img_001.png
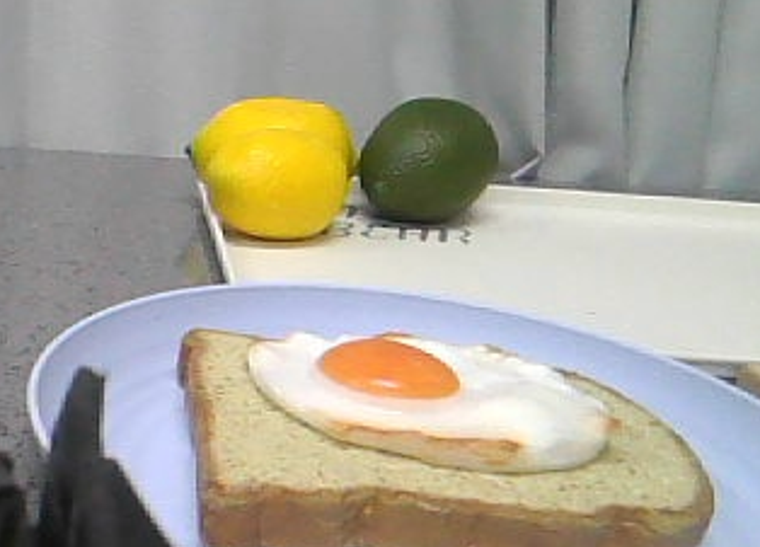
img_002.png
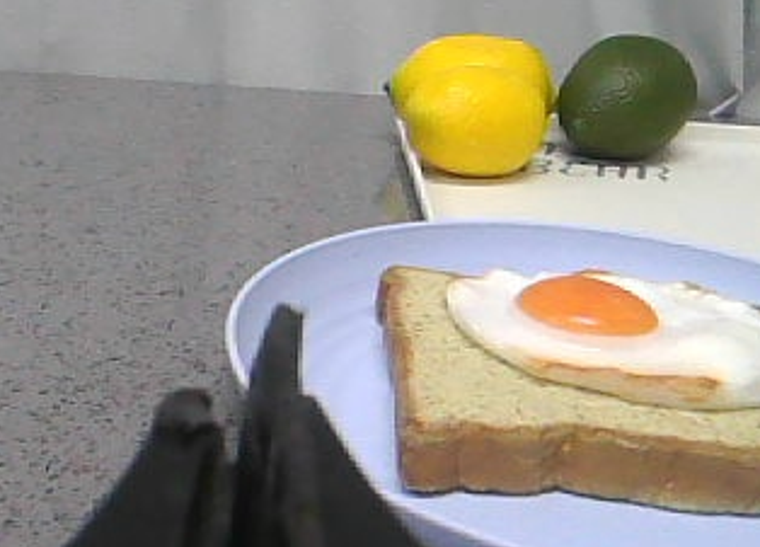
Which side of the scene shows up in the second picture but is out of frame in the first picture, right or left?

left

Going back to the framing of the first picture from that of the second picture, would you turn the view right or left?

right

